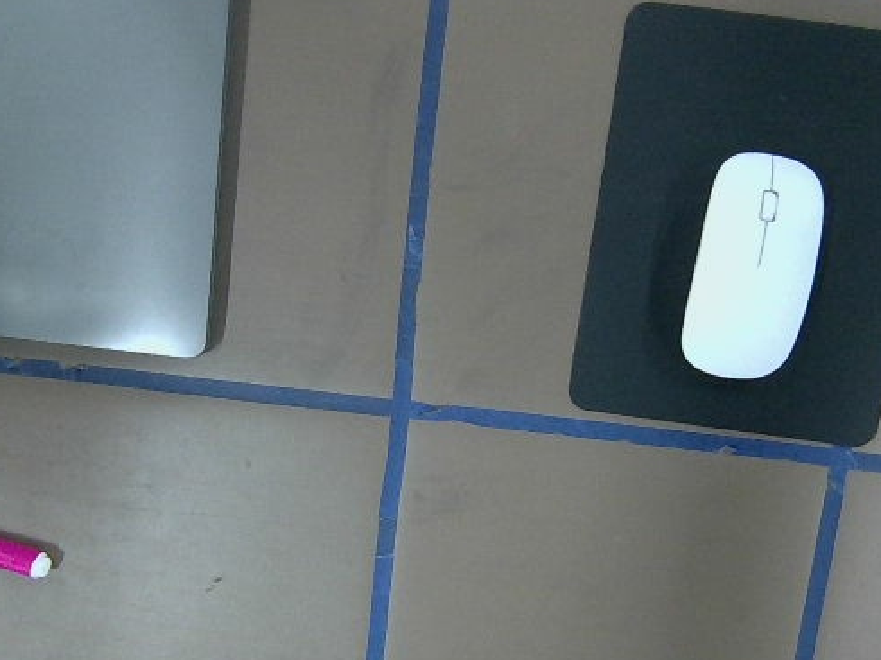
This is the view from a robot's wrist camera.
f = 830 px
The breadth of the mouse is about 60 millimetres.
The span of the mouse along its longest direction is 112 millimetres.
